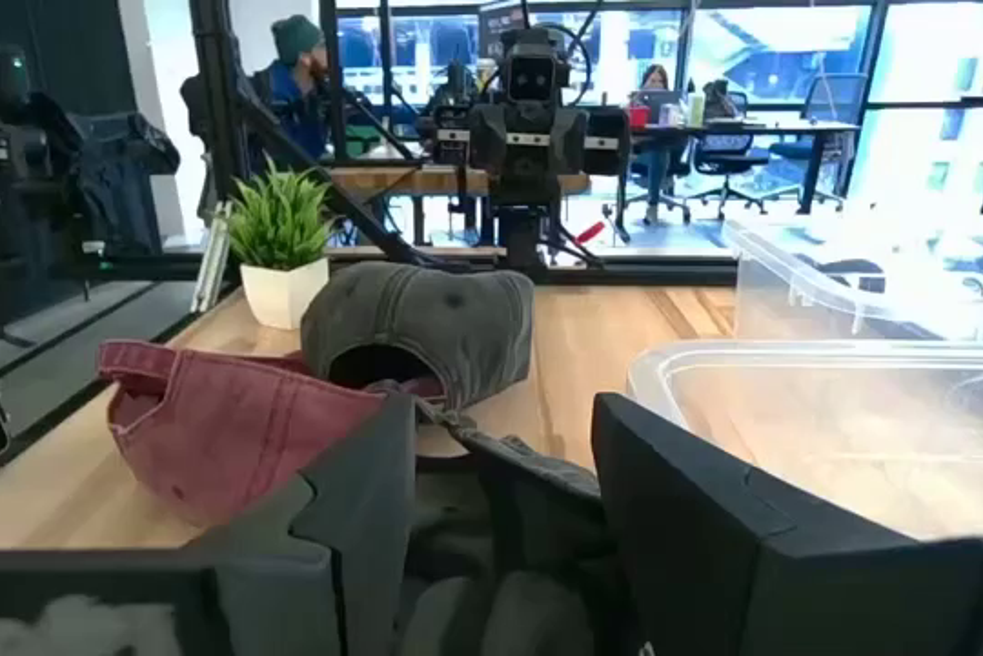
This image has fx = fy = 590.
[request] How far is it from the fingertips to the grey cap at (x=452, y=317)? Roughly is fine. Don't use digits.
[reply] twenty-six centimetres
